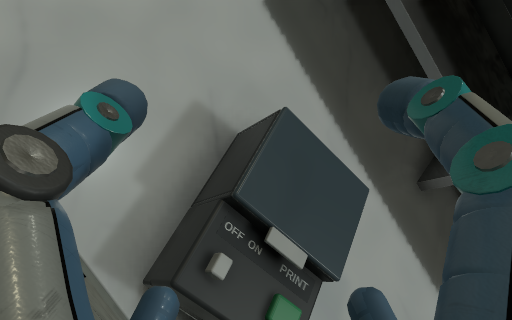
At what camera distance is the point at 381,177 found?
49.7 cm

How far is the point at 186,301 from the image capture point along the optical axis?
0.841 ft

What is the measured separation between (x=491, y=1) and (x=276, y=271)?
54.2cm

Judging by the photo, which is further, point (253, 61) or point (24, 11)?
point (253, 61)

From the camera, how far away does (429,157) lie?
58.1 cm

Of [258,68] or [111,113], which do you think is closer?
[111,113]

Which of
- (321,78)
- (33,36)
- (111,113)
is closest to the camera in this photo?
(111,113)

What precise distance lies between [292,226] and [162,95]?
0.555 ft

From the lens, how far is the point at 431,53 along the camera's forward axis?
1.449 feet

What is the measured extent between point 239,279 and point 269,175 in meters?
0.080

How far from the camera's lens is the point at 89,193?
281 millimetres

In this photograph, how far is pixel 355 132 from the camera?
0.488 m

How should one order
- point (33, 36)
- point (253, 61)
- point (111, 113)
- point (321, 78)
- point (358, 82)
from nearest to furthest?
point (111, 113) < point (33, 36) < point (253, 61) < point (321, 78) < point (358, 82)

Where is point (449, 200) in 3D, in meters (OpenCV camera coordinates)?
(0.311, 0.065, 0.584)

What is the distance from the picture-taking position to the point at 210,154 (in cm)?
35.1

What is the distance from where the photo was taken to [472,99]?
7.4 centimetres

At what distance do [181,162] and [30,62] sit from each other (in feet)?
0.461

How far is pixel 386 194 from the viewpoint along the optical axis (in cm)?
49.4

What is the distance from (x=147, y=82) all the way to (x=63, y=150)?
0.282 meters

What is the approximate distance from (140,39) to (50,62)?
0.271 feet

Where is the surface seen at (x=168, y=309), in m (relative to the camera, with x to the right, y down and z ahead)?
(-0.033, 0.056, 0.136)

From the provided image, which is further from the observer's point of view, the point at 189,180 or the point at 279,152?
the point at 189,180

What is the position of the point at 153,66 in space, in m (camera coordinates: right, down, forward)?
(-0.096, -0.087, 0.339)
